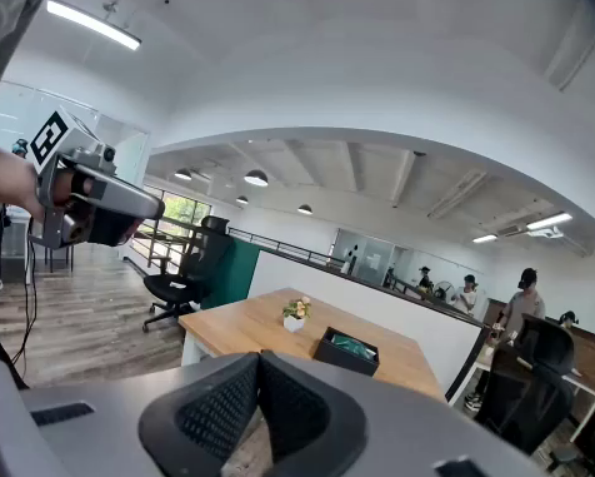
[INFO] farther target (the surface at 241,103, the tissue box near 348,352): the surface at 241,103
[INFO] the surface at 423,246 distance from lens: 5.7 metres
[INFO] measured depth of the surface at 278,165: 6.0 metres
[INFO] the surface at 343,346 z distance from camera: 0.6 metres
